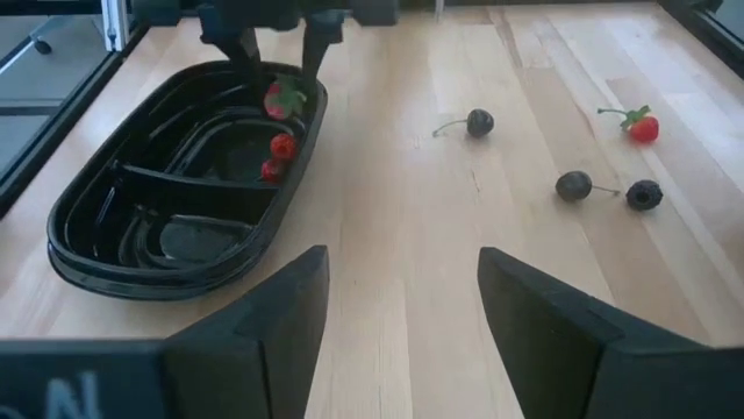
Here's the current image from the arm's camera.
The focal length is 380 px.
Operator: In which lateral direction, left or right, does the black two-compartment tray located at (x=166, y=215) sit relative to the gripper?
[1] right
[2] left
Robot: 2
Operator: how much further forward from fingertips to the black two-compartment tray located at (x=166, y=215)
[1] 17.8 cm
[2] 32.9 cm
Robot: 1
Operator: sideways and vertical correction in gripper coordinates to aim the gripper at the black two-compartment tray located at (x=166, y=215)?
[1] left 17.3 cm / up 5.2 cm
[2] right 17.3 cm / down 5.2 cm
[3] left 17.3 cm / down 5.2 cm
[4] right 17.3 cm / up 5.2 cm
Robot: 3
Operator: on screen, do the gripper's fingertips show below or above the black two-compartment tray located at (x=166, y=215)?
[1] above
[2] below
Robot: 2
